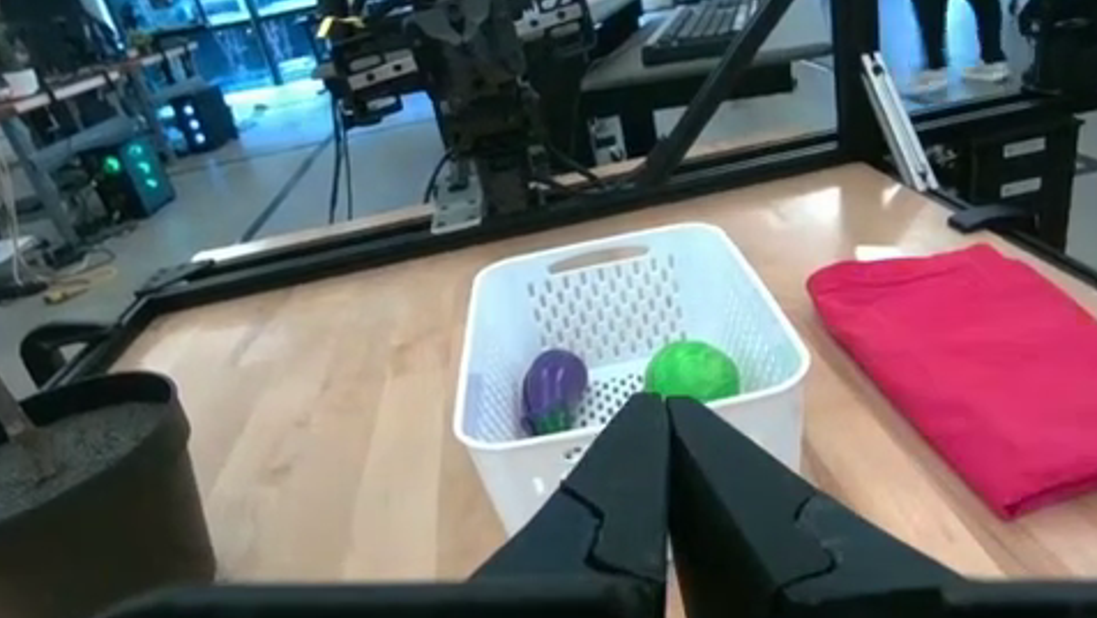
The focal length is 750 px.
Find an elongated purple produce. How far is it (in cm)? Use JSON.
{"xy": [554, 390], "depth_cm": 42.0}
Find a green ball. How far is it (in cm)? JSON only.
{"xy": [692, 370], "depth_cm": 37.7}
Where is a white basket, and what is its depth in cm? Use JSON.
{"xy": [604, 298], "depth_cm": 46.6}
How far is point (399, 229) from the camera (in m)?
0.774
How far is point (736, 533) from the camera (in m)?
0.070
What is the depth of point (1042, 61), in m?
0.790
